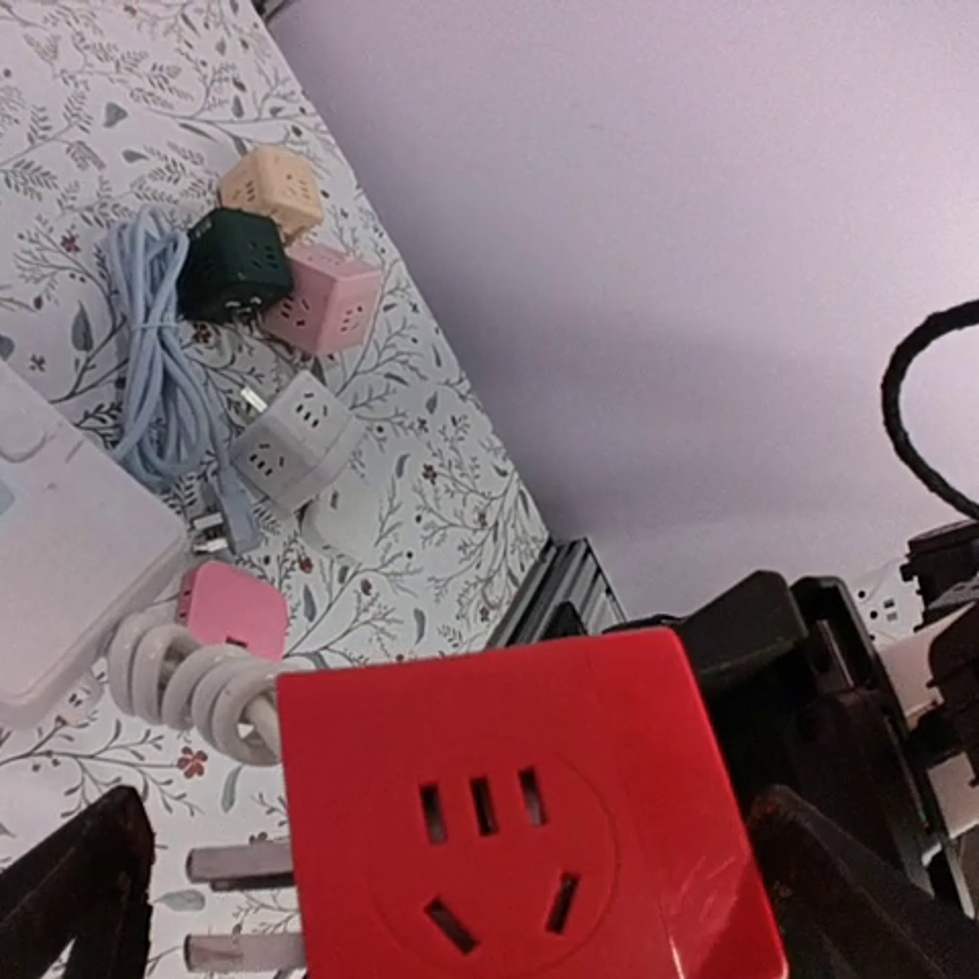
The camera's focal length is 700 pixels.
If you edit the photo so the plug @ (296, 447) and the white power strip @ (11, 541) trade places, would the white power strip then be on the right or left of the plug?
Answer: Right
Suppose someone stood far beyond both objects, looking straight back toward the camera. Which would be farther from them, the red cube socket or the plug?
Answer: The red cube socket
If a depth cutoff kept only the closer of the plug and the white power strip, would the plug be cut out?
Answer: Yes
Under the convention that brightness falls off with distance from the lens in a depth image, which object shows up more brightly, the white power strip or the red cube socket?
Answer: The red cube socket
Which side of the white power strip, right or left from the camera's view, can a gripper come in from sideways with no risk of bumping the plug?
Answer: Left
